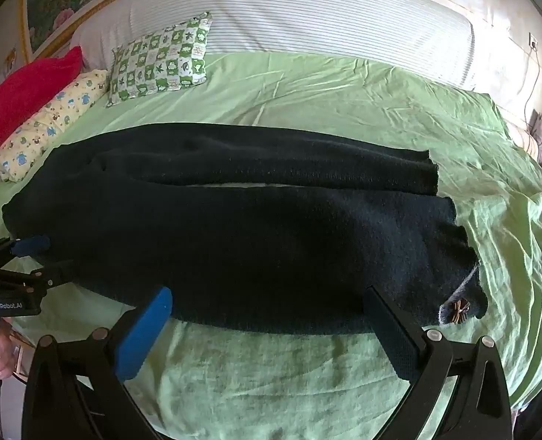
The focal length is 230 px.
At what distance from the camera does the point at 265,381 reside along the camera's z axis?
10.1 cm

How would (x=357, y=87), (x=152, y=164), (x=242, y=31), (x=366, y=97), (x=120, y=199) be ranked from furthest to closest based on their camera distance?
(x=242, y=31)
(x=357, y=87)
(x=366, y=97)
(x=152, y=164)
(x=120, y=199)

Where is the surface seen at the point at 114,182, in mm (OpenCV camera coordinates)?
(-190, -46, 226)

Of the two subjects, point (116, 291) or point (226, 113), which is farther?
point (226, 113)

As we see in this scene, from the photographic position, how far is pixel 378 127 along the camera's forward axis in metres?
0.28

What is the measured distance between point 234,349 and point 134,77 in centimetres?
68.7

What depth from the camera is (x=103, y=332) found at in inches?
2.37

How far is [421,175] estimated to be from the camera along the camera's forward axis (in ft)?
0.52

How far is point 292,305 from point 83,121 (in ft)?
2.49

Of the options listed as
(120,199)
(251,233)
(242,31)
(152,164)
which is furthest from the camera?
(242,31)

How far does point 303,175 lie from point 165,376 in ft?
0.62

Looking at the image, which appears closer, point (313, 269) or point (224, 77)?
point (313, 269)

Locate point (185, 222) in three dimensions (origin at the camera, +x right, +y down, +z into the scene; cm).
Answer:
(-6.9, 0.2, 17.6)

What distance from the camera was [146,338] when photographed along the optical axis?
0.07m

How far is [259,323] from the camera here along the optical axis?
0.12 meters

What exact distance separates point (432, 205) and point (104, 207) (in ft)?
1.03

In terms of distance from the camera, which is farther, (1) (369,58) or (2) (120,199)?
(1) (369,58)

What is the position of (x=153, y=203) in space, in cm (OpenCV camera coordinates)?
(-11.3, -1.6, 19.9)

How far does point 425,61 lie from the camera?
417 mm

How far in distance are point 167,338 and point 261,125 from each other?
0.29 meters

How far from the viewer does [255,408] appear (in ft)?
0.30

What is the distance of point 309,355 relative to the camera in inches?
4.25

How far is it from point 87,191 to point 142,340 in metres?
0.25
